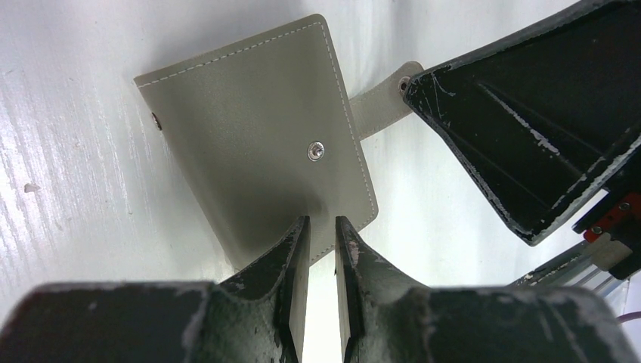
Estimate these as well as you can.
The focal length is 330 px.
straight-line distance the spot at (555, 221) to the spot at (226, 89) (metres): 0.12
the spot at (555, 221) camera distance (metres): 0.09
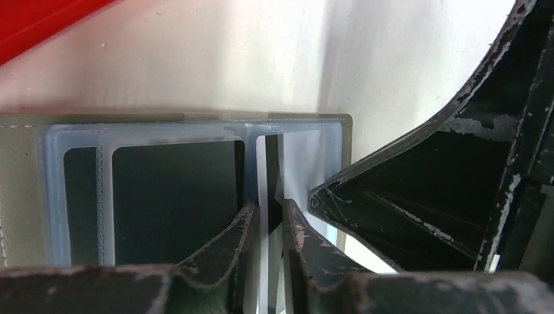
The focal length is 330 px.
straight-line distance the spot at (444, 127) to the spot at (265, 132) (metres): 0.07
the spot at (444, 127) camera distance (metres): 0.10
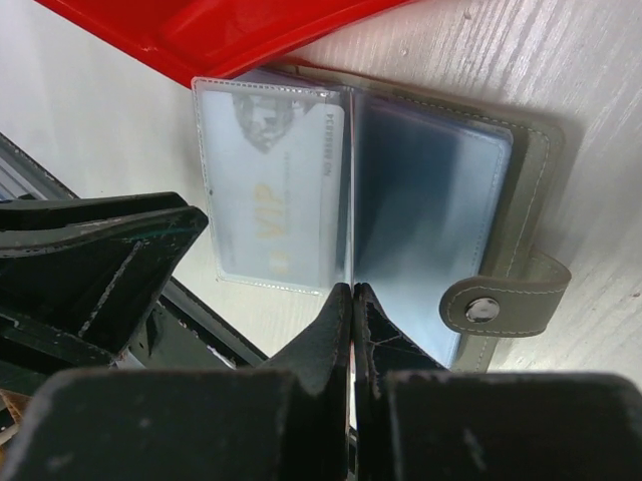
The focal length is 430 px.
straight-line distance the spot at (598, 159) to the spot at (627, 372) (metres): 0.07
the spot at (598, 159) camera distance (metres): 0.12
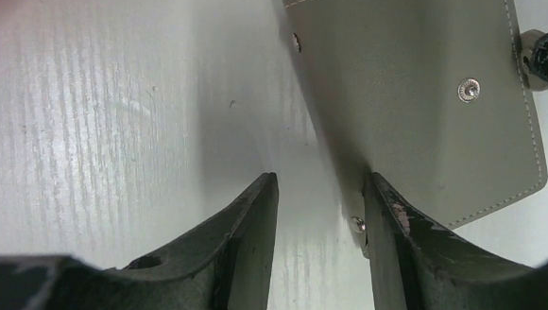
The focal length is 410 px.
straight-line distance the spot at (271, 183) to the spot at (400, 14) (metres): 0.08
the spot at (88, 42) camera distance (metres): 0.14
